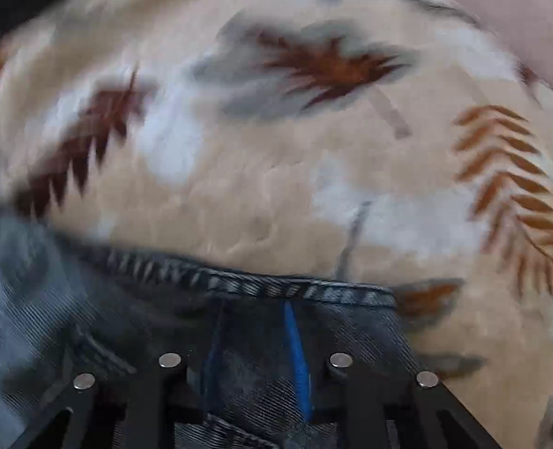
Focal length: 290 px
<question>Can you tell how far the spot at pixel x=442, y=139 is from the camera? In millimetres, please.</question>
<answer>Approx. 158mm.</answer>
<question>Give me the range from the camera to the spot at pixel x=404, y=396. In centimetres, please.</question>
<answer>Approx. 6.4cm.</answer>
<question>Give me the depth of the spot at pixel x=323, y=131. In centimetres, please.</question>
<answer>Approx. 15.4cm.</answer>
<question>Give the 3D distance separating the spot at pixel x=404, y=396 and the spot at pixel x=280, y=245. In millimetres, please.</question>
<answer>Approx. 87mm.</answer>
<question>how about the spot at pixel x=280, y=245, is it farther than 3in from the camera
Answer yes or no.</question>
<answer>Yes.</answer>
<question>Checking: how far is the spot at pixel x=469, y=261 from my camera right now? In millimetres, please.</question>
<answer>Approx. 134mm.</answer>
